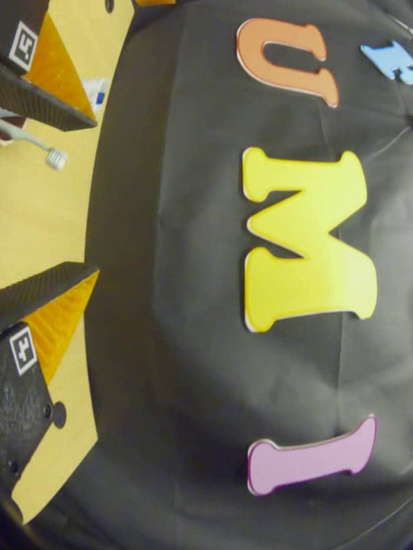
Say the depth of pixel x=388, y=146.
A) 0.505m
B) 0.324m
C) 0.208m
A
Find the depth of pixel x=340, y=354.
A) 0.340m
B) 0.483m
B
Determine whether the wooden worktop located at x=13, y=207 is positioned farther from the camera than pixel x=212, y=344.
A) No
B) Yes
A
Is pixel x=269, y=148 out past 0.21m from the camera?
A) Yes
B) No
A
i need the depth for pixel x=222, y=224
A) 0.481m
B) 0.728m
A
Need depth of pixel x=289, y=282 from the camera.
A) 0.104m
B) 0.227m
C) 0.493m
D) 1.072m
C
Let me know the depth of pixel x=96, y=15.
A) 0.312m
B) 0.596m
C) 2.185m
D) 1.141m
A
